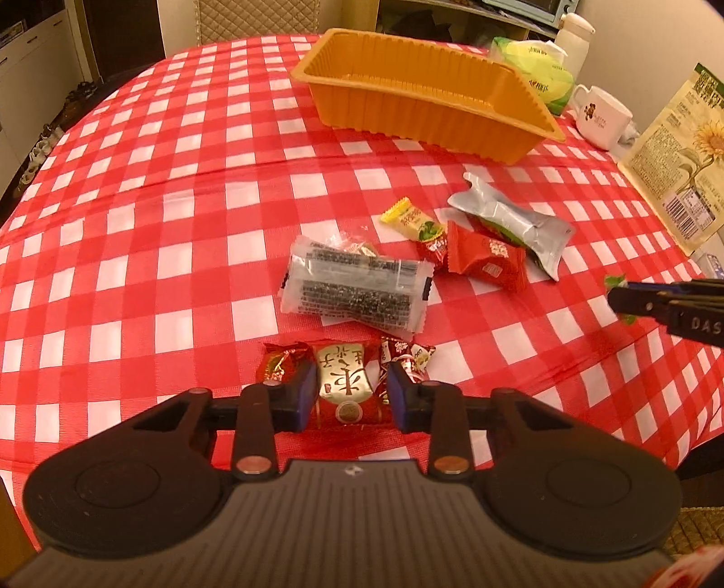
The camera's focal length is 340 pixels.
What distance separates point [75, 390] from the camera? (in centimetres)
16.0 centimetres

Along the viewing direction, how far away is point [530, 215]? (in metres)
0.247 metres

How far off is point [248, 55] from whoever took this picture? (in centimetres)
43.6 centimetres

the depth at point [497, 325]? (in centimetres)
21.8 centimetres

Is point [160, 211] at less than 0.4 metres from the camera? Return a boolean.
True

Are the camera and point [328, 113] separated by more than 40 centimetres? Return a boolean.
False

